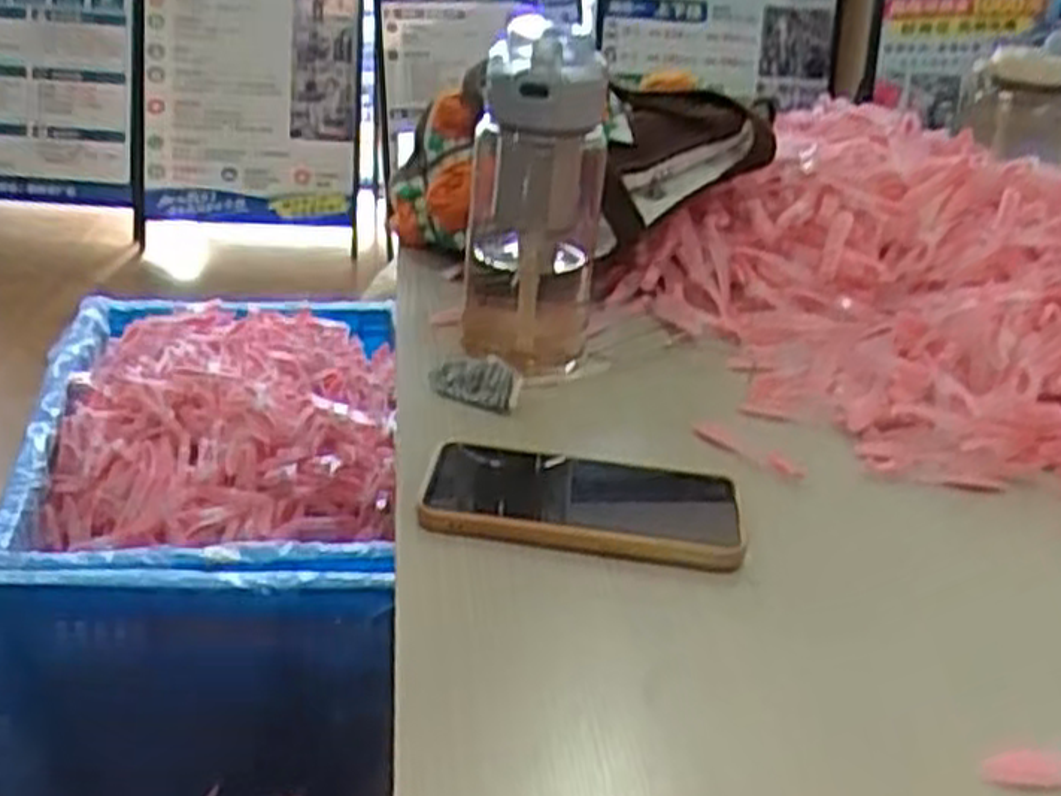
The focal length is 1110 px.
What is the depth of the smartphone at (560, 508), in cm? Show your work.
Opposite edges: (423, 485), (743, 527)
Actual size across the view ≈ 16.4 cm
Size in the image = √((743 - 423)² + (527 - 485)²) = 323 px
Depth = focal length · actual size / size in the image = 1110 · 16.4 / 323 = 56.4 cm
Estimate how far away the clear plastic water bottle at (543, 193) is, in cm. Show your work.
Opposite edges: (556, 21), (518, 371)
Actual size across the view ≈ 22.5 cm
Size in the image = √((556 - 518)² + (371 - 21)²) = 352 px
Depth = focal length · actual size / size in the image = 1110 · 22.5 / 352 = 71.0 cm
